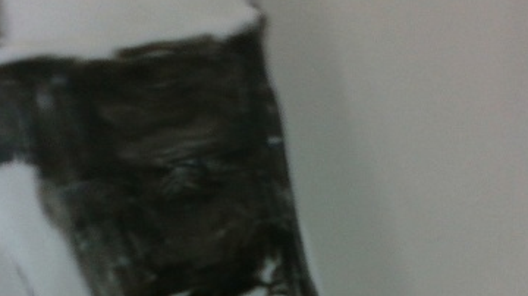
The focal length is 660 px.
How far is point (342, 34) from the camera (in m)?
0.153
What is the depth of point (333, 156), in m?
0.161
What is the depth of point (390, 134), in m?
0.166
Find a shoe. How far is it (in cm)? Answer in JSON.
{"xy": [172, 248], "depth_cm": 8.9}
